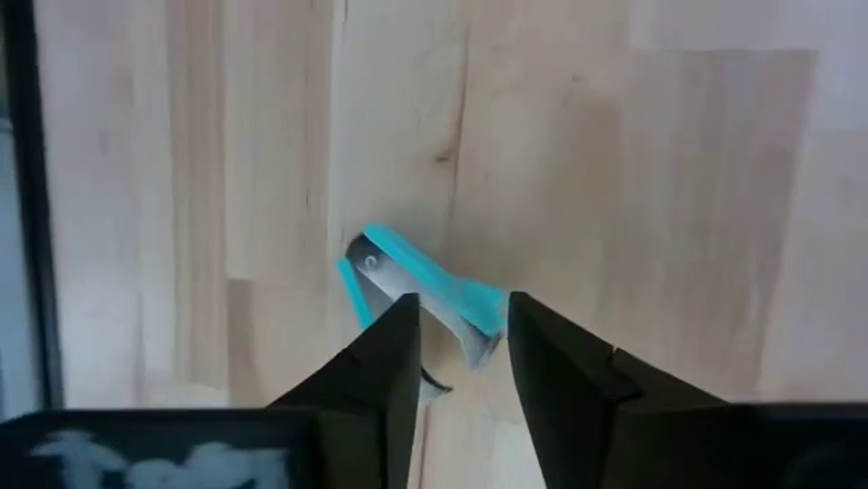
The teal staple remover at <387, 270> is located 4 centimetres from the end effector's fingertips.
